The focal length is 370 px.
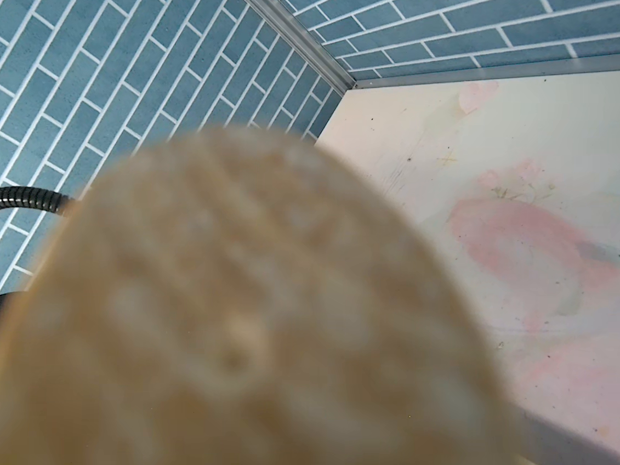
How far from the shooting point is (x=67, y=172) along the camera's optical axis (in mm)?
625

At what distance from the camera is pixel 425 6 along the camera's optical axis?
0.54 m

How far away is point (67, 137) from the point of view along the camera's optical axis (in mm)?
609

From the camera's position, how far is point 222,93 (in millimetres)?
738

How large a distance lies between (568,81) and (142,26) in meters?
0.65

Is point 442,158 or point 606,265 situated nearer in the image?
point 606,265

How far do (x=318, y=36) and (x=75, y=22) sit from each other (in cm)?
46.1

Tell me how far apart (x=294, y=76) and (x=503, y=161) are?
1.587 feet

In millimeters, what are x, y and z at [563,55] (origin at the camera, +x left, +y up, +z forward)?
(-297, 200, 497)

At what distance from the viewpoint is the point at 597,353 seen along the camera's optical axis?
339 mm

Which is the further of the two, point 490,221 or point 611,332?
point 490,221

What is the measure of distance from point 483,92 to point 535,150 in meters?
0.13

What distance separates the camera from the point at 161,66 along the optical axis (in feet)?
2.18

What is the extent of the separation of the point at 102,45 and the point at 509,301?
2.323 feet

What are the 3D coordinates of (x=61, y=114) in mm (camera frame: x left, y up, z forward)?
(452, 200, 595)

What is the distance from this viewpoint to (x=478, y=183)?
0.48m

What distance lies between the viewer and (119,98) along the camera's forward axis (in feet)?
2.10

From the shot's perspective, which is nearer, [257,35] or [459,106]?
[459,106]

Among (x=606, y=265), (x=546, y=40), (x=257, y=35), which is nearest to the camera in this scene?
(x=606, y=265)

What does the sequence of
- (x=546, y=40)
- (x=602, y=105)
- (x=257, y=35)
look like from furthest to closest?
(x=257, y=35) → (x=546, y=40) → (x=602, y=105)

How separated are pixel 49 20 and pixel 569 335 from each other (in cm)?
80.4

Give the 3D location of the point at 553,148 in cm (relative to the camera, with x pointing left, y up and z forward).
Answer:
(-25.2, 8.5, 44.2)

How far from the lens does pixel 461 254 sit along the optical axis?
457 mm
